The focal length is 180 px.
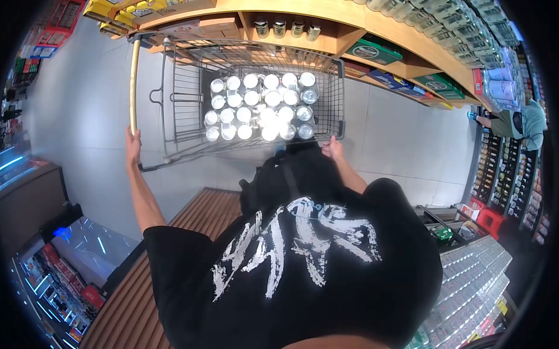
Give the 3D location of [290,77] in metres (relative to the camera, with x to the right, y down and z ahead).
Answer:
(0.040, -0.343, 0.587)

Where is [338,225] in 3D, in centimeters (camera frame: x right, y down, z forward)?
(11.7, 10.1, 34.2)

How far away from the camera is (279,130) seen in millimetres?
644

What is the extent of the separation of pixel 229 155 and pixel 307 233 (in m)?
1.083

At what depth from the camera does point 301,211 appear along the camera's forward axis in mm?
369

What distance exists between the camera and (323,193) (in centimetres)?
45.5

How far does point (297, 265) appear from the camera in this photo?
9.38 inches

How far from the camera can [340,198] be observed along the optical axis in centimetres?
42.5

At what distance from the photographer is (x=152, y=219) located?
0.358 meters

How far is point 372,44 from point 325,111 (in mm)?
457

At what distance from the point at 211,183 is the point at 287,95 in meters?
1.067

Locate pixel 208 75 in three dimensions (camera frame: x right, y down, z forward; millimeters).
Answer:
(-308, -439, 683)

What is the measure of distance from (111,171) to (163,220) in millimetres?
1625

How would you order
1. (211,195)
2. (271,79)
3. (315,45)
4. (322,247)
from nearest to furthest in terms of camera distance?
(322,247) → (271,79) → (315,45) → (211,195)

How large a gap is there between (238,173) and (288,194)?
0.966m

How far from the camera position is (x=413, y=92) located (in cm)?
102.7

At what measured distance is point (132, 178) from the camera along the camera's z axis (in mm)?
387

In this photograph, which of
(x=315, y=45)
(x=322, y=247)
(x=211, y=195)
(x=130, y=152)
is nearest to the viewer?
(x=322, y=247)

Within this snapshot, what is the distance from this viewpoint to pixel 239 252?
0.308 m

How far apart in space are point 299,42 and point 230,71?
403 millimetres

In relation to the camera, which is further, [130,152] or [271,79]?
[271,79]

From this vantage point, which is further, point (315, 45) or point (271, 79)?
point (315, 45)
